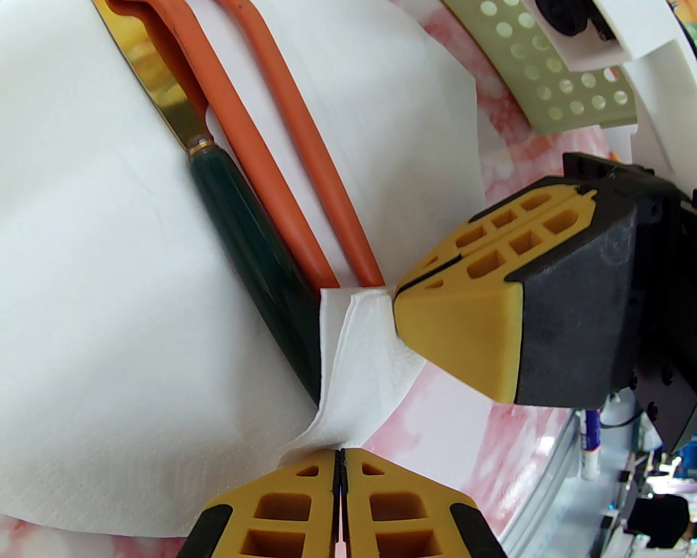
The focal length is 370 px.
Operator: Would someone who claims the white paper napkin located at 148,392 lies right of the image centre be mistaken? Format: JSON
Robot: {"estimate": "yes"}
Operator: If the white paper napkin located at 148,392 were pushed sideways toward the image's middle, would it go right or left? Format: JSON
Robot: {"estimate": "right"}
